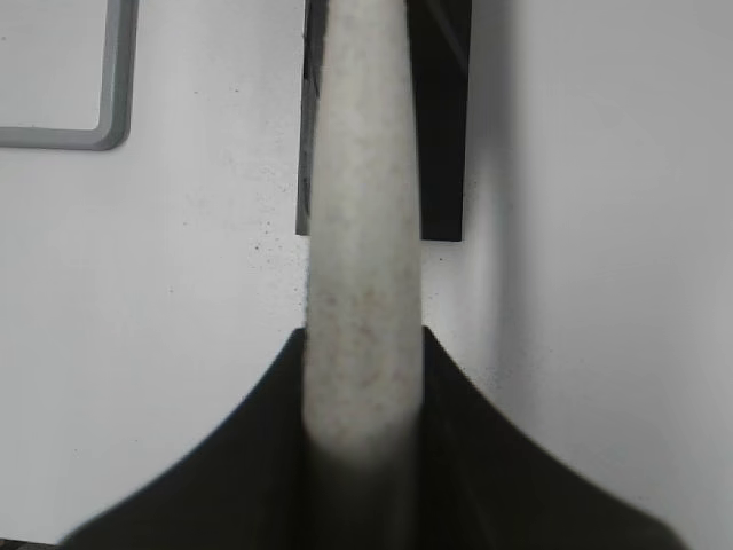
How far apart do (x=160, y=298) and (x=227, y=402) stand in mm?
60

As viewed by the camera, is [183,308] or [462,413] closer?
[462,413]

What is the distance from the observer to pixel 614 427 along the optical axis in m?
0.254

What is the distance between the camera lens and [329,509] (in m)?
0.088

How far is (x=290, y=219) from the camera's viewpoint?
0.271 m

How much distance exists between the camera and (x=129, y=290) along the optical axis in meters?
0.279

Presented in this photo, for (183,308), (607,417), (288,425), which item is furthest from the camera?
(183,308)

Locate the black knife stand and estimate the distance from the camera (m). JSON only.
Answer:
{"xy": [441, 102], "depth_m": 0.260}

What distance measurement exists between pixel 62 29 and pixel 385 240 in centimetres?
26.9

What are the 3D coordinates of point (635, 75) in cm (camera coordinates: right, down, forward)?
(12.0, -8.1, 25.5)

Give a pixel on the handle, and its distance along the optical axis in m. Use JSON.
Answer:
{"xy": [360, 229], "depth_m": 0.087}

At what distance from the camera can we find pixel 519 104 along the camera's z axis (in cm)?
26.1

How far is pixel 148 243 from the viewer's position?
0.912 feet

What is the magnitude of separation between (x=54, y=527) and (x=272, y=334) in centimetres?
14.7

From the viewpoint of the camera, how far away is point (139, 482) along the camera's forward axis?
0.908 feet

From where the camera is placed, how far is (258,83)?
27.4 centimetres

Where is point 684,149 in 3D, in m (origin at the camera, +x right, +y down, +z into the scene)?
(0.140, -0.047, 0.253)

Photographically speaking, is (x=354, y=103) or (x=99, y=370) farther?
(x=99, y=370)

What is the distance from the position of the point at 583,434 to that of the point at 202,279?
0.192 metres
